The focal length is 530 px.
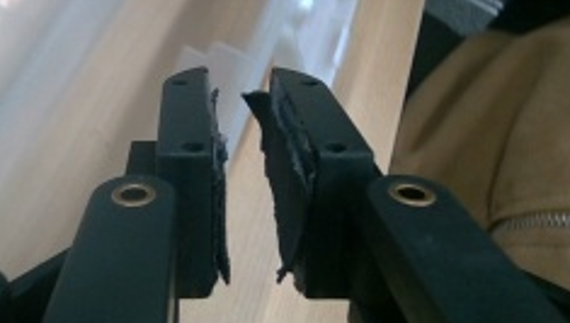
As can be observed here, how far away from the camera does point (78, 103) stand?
0.23 meters

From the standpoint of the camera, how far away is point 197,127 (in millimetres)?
89

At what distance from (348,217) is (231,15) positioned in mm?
211

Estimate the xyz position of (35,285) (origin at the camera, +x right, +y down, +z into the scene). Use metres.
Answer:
(-0.033, 0.017, 0.067)

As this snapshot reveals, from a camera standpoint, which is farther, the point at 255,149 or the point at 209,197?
the point at 255,149

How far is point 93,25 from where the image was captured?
24.1 centimetres

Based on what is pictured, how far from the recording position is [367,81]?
0.968 ft

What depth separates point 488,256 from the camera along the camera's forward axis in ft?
0.22

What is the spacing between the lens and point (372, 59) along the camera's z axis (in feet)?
0.99

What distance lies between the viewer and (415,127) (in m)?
0.35

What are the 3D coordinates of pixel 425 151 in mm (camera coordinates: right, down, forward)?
(82, -6, 330)

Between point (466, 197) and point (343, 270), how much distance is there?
0.24m

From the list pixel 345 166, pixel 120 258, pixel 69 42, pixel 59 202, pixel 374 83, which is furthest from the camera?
pixel 374 83

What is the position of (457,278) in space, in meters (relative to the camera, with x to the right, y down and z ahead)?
(0.019, 0.013, 0.064)

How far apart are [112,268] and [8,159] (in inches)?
6.89

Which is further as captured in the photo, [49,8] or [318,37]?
[49,8]

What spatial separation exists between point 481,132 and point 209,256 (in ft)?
0.93

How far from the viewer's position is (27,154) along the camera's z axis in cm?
21.1

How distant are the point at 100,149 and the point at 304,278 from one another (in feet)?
0.53

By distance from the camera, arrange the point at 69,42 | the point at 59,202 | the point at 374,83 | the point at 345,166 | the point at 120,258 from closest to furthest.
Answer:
the point at 120,258 < the point at 345,166 < the point at 59,202 < the point at 69,42 < the point at 374,83

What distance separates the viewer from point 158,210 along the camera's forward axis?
7.2cm
